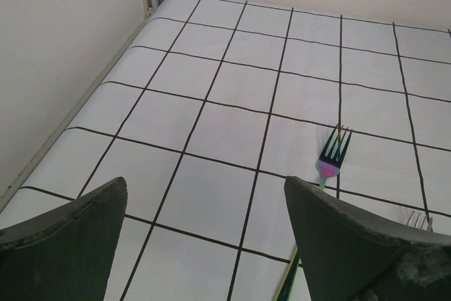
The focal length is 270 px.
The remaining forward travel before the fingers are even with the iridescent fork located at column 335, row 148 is 10.7 cm.
